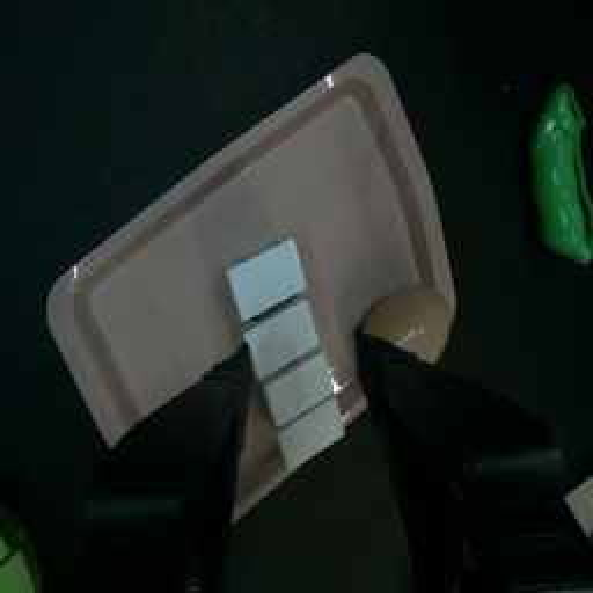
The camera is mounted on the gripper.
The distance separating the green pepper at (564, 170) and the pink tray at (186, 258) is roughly 0.244 meters.
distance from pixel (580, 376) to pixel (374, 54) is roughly 0.248 meters
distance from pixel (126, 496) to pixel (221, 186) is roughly 0.154 meters
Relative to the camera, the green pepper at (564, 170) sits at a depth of 0.236 meters.
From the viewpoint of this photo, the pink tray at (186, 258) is 0.205 meters away.
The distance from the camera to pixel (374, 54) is 0.212 meters.
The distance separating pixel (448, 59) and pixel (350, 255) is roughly 0.109 meters.
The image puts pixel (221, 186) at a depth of 0.204 meters.
